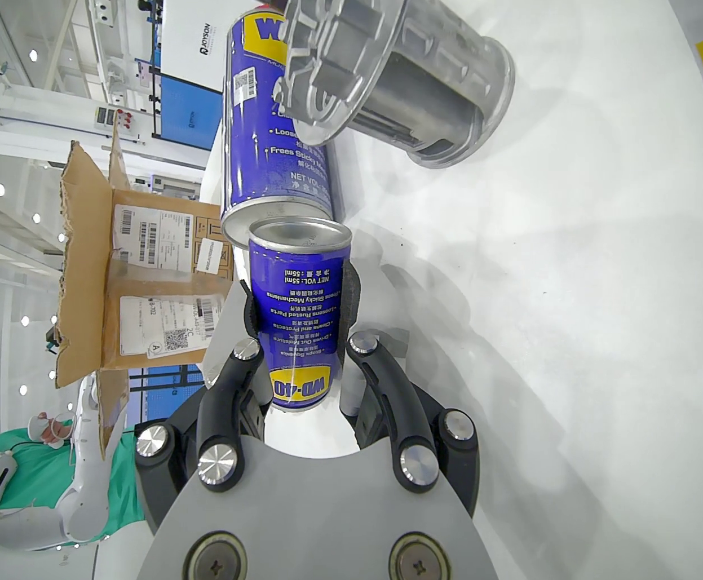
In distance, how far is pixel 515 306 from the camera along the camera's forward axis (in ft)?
0.273

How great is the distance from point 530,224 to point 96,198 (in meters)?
0.413

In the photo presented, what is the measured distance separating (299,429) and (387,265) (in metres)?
0.152

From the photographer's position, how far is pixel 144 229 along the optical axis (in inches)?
13.54

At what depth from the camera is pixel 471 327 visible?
9.5cm

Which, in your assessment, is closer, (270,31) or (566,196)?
(566,196)

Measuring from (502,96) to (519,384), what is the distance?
9.0 centimetres

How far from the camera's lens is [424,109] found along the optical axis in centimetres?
8.3

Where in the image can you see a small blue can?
(299, 261)

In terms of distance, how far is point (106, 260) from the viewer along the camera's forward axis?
1.048 ft

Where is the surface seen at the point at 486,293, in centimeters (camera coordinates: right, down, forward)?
(4.3, 0.1, 9.1)

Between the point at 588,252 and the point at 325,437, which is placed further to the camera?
the point at 325,437

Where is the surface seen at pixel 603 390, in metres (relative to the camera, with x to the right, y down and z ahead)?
(0.062, 0.025, 0.068)

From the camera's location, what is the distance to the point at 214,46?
8.276 ft

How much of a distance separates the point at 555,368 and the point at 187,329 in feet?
1.350

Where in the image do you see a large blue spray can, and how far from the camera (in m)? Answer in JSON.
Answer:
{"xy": [272, 120], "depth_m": 0.139}

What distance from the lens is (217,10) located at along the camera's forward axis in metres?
2.178

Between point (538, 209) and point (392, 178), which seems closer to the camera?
point (538, 209)

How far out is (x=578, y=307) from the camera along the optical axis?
7.1 centimetres
